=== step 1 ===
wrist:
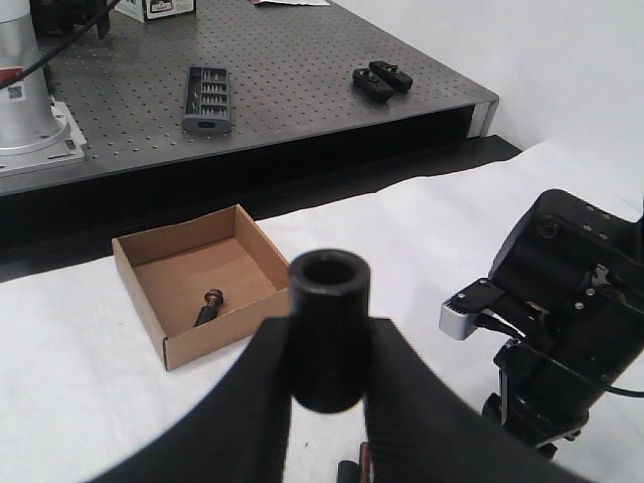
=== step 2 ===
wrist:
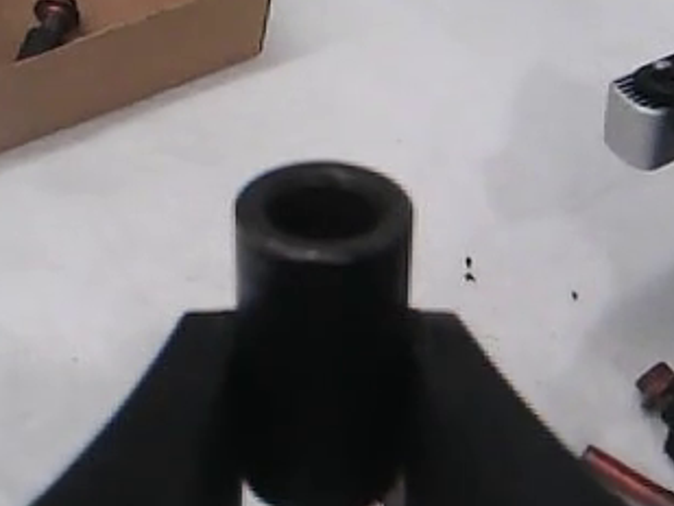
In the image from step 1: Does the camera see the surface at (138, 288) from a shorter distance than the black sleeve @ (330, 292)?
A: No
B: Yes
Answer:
A
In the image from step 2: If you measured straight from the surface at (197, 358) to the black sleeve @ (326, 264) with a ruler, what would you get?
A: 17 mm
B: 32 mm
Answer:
A
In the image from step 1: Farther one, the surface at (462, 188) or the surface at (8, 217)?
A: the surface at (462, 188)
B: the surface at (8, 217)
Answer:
A
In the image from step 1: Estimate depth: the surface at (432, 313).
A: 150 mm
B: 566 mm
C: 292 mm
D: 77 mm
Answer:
B
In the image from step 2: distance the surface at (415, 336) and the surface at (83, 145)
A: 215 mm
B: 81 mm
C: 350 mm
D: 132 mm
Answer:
C
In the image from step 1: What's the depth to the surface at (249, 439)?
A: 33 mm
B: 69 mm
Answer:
B
